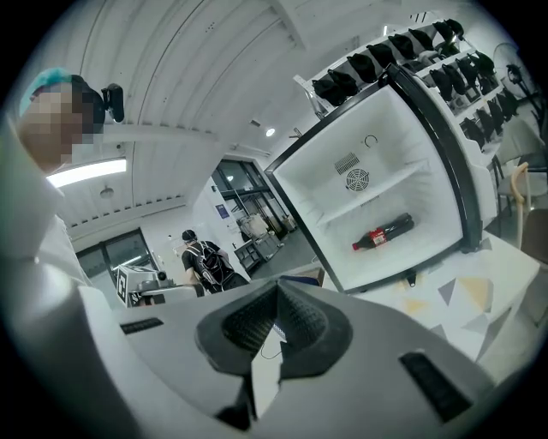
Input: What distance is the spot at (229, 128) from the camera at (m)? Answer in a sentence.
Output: It's 1.74 meters away.
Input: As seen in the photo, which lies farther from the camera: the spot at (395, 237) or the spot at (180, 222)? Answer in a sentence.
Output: The spot at (180, 222) is further away.
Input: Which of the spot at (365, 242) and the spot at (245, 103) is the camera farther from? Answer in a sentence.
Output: The spot at (245, 103) is the more distant one.
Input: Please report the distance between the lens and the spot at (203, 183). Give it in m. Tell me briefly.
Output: Looks like 2.48 meters.
